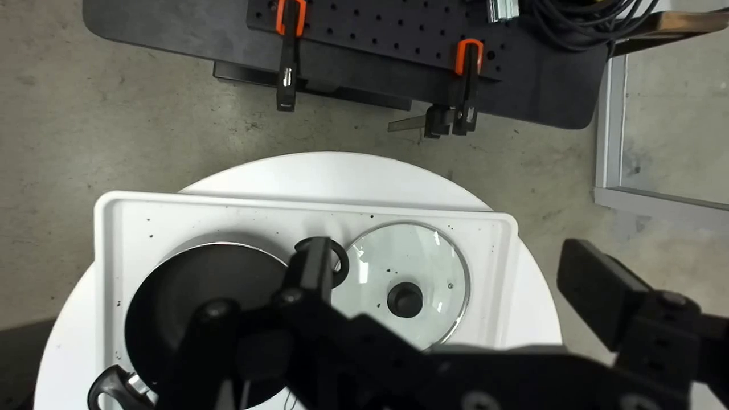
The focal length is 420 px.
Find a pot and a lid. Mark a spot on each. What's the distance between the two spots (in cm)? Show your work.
Pot: at (226, 265), depth ≈ 65.6 cm
Lid: at (406, 285), depth ≈ 69.7 cm
Offset across the image ≈ 28.9 cm
Depth offset = 69.7 - 65.6 = 4.1 cm
Total distance = √(offset across the image² + depth offset²) = √(28.9² + 4.1²) = 29.2 cm
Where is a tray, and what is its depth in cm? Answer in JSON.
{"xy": [148, 222], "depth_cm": 64.1}
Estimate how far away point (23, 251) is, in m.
1.362
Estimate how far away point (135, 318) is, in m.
0.580
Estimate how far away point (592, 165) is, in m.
1.713
